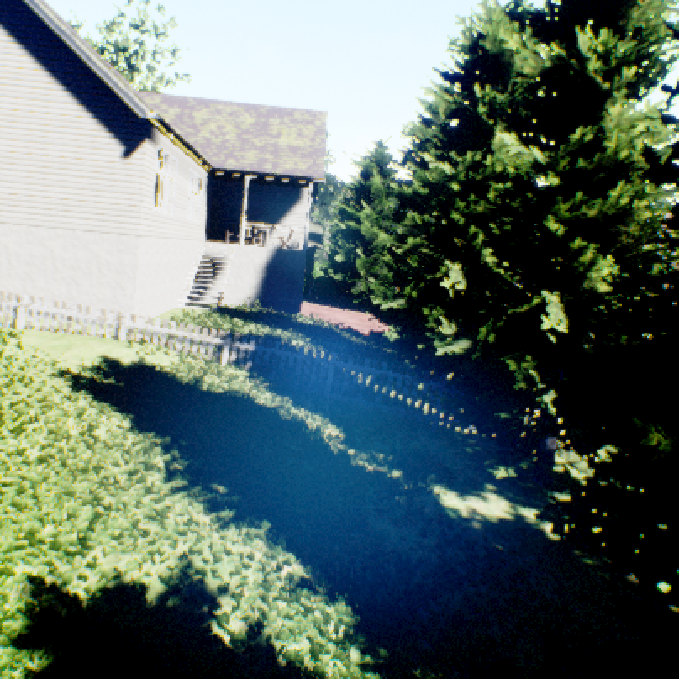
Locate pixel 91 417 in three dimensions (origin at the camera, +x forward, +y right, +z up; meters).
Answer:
(8.49, -3.93, -1.20)

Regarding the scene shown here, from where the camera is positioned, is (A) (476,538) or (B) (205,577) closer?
(B) (205,577)

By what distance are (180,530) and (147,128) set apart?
478 inches

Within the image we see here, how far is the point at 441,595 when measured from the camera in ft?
22.4

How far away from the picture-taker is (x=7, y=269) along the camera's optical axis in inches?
585

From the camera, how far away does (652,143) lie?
8.52m

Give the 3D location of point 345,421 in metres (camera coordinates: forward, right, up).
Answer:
(12.34, 0.11, -1.77)

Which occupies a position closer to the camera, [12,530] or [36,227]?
[12,530]

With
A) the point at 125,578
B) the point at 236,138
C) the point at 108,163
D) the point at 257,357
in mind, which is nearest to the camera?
the point at 125,578

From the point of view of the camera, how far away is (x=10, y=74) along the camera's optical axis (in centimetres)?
1394

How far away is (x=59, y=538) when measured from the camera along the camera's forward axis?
5602 mm

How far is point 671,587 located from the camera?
5652mm

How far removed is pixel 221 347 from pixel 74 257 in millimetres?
5541

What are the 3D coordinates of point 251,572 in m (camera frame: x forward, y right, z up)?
(5.98, -0.96, -2.45)

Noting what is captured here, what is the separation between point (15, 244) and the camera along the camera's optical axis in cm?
1475

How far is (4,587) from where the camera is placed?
474 cm

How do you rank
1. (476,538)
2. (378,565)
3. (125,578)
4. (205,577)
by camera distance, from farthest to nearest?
(476,538) > (378,565) > (205,577) > (125,578)

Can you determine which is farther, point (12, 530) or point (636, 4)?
point (636, 4)

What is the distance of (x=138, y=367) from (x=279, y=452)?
184 inches

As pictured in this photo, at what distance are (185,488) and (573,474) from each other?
8235 mm

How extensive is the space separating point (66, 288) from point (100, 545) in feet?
37.3

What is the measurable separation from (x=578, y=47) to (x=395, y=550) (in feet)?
28.5

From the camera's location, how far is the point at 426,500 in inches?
373
